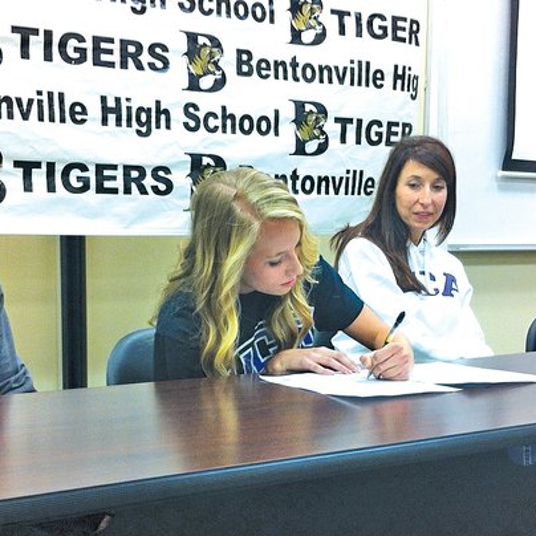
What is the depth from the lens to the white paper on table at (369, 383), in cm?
148.3
